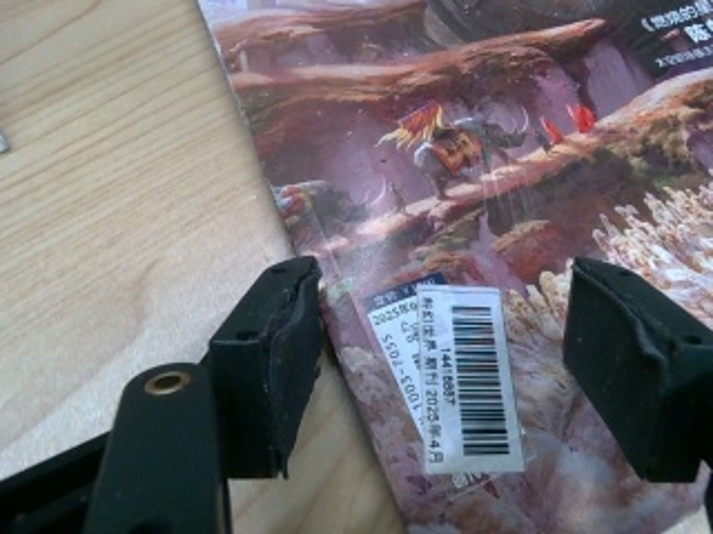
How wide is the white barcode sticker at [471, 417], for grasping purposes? 1.8 cm.
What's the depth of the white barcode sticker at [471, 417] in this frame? 9.0 cm.
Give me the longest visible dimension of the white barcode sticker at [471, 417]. 3.4 cm.
